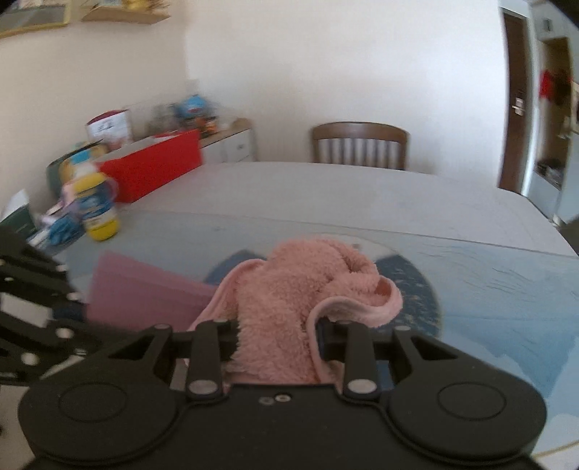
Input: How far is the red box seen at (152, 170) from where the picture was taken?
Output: approx. 582 mm
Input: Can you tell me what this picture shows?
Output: A black gripper is at a crumpled pink cloth on a pale tabletop, with a red box, a yellow container and a wooden chair farther back in the room.
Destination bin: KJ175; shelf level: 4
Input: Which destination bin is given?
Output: The destination bin is KJ175.
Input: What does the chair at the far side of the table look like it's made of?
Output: Brown wood
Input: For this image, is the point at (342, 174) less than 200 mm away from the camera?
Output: nope
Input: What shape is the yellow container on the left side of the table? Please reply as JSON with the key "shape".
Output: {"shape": "cylindrical"}
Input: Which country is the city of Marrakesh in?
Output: Marrakesh is in Morocco.
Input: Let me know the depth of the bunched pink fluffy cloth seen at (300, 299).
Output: approx. 117 mm
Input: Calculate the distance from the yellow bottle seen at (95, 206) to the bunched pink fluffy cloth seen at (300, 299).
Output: approx. 413 mm
